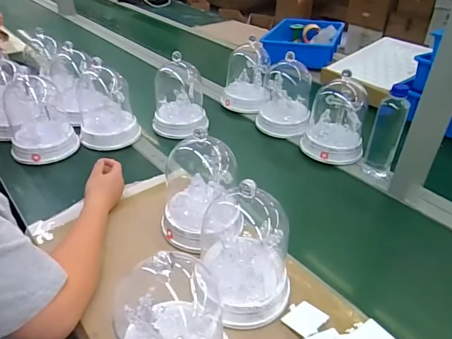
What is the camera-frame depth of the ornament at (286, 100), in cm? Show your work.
Edges: (293, 52), (268, 135)
Real size parallel to the image plane ~ 23.2 cm
Apparent size = sqrt((293 - 268)**2 + (135 - 52)**2) = 87 px
Focal length ~ 370 px
Depth = focal length * real size / apparent size = 370 * 23.2 / 87 = 98.7 cm
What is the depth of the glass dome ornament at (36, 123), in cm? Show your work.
Edges: (29, 69), (28, 164)
Real size parallel to the image plane ~ 23.0 cm
Apparent size = sqrt((29 - 28)**2 + (164 - 69)**2) = 95 px
Depth = focal length * real size / apparent size = 370 * 23.0 / 95 = 89.6 cm
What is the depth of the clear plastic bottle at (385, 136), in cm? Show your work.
Edges: (401, 83), (373, 176)
Real size parallel to the image plane ~ 21.9 cm
Apparent size = sqrt((401 - 373)**2 + (176 - 83)**2) = 97 px
Depth = focal length * real size / apparent size = 370 * 21.9 / 97 = 83.5 cm
